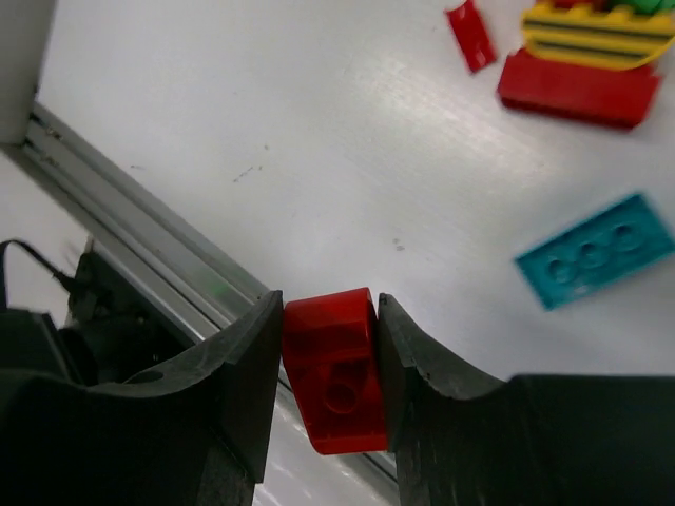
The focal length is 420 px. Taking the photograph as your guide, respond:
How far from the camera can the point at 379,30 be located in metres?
0.248

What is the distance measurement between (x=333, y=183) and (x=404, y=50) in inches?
3.59

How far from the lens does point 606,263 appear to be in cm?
19.4

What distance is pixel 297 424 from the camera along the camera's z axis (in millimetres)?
302

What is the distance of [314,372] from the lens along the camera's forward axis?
0.450ft

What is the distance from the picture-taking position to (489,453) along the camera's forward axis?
4.1 centimetres

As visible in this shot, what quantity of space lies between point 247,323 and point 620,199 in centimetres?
17.5

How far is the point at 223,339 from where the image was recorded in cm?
9.9

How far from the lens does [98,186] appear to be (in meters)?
0.384

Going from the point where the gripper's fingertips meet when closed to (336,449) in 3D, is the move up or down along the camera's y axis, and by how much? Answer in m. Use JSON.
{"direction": "down", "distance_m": 0.050}

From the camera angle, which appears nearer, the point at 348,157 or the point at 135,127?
the point at 348,157

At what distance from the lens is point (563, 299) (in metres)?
0.202

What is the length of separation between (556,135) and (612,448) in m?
0.218

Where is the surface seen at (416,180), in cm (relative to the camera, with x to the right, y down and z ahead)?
(4.2, -4.2, 24.9)

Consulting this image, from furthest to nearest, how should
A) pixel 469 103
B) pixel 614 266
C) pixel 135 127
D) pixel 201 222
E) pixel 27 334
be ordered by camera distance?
1. pixel 135 127
2. pixel 201 222
3. pixel 27 334
4. pixel 469 103
5. pixel 614 266

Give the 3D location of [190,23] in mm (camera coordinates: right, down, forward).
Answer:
(-119, -172, 311)

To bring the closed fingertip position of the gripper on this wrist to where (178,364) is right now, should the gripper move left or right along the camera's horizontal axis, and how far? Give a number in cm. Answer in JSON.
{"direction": "left", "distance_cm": 2.8}

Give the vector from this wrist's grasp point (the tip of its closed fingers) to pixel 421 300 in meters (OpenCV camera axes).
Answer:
(0.052, 0.012, 0.107)

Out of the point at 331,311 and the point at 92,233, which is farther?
the point at 92,233

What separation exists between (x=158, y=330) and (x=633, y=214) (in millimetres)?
341

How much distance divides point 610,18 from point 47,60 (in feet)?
1.511

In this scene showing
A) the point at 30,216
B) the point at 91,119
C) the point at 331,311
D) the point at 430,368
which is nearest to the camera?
the point at 430,368

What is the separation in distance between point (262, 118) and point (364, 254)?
0.121 metres

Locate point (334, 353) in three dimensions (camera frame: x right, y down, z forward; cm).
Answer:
(-0.4, 3.3, 13.3)

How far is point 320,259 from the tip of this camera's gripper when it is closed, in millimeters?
137

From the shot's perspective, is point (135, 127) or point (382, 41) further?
point (135, 127)

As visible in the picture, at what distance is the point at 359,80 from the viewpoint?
25.8 centimetres
